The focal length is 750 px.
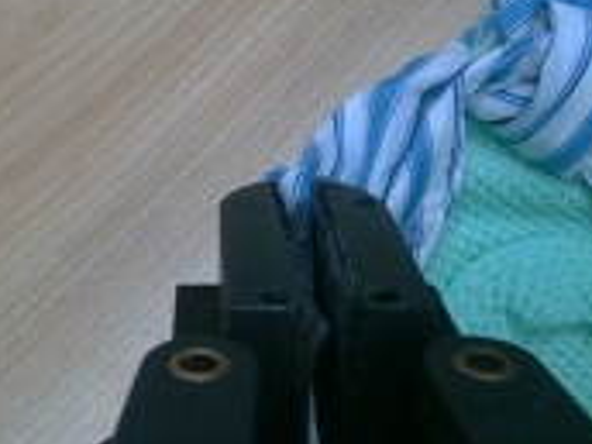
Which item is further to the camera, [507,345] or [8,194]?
[8,194]

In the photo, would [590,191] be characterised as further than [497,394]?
Yes

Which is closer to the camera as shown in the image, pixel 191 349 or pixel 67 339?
pixel 191 349

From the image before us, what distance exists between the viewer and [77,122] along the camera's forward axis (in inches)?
6.48

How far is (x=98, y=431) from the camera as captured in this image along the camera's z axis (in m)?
0.14

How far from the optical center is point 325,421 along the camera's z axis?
0.09 m

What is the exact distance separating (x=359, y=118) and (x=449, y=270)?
0.117ft

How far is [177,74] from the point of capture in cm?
17.0

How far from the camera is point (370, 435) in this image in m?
0.08

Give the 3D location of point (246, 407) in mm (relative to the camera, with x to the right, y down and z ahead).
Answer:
(-5, 16, 66)

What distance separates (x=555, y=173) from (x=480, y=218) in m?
0.01

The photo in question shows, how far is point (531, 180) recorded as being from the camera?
5.07 inches

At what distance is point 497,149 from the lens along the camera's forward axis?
4.90 inches

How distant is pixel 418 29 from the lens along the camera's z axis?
7.04 inches

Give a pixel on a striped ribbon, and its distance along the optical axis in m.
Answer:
(590,84), 0.108 m

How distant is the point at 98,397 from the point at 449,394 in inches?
3.69

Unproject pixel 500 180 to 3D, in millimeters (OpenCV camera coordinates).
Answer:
(33, -7, 127)

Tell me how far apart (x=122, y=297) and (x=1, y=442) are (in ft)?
0.12
